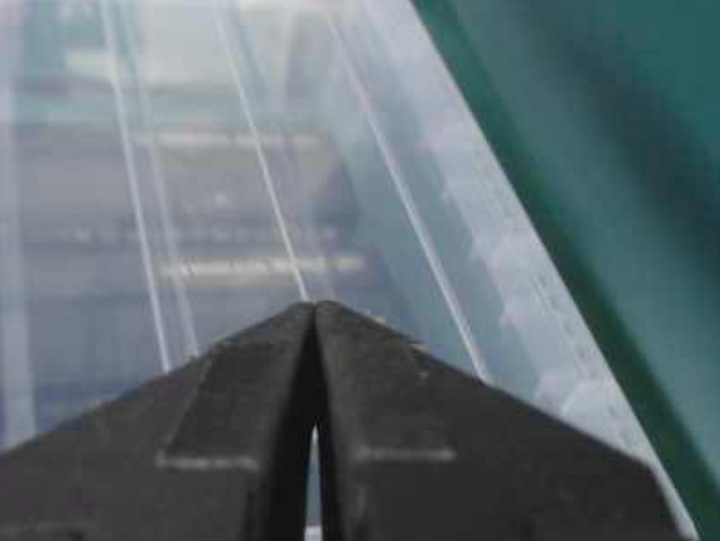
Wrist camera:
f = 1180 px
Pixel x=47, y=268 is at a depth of 40 cm.
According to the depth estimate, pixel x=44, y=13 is 46 cm from the camera.
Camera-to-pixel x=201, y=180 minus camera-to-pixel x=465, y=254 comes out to 6 cm.
